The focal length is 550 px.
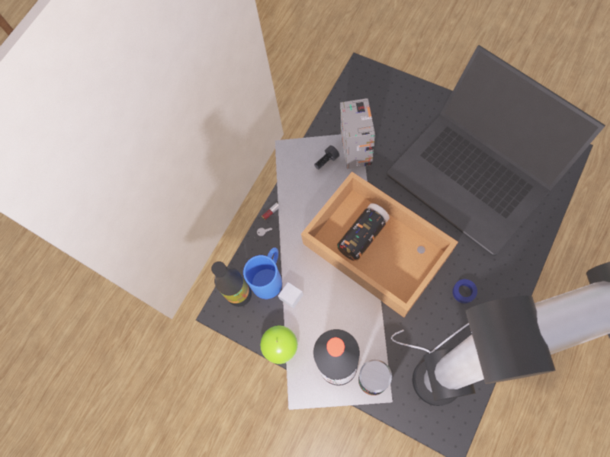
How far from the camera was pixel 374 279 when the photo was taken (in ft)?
4.302

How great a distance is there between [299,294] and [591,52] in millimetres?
1839

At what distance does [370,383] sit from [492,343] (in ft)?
1.739

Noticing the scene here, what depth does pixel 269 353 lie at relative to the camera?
1.204 m

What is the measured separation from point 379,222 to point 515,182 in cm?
36.3

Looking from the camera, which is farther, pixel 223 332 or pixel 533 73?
pixel 533 73

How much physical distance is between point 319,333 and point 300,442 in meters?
0.769

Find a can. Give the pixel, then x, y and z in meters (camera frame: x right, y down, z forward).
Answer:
[374, 377], at (0.142, 0.303, 1.119)

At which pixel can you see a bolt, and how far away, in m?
[327, 157], 1.404 m

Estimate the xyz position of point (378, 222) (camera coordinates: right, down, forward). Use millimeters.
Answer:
(174, -14, 1299)

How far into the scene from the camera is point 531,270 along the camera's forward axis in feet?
4.248

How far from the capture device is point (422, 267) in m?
1.312

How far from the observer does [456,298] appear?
1275 mm

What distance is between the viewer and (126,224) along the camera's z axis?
1468mm

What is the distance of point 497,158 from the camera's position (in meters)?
1.387

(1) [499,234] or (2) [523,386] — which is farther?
(2) [523,386]

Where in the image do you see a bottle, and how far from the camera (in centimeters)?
(231, 284), 116.7 centimeters

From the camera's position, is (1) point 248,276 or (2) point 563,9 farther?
(2) point 563,9

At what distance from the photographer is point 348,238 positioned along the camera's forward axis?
4.224 ft

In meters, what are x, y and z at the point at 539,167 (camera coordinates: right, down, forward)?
(0.569, -0.147, 1.336)
